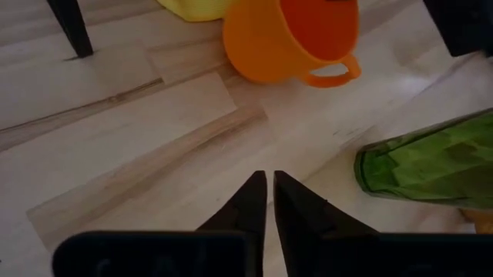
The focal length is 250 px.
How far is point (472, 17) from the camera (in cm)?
11.9
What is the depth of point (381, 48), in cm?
34.9
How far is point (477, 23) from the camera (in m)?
0.119
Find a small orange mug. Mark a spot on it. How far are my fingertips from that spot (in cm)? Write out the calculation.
Where the fingertips would meet: pixel (271, 184), depth ≈ 11.0 cm
Small orange mug: pixel (281, 52), depth ≈ 17.6 cm
Forward = object depth - fingertip depth = 17.6 - 11.0 = 6.6 cm
Right of the fingertips ≈ 1.3 cm
Down from the fingertips ≈ -8.2 cm
Total distance = √(forward² + right² + down²) = √(6.6² + 1.3² + (-8.2)²) = 10.6 cm
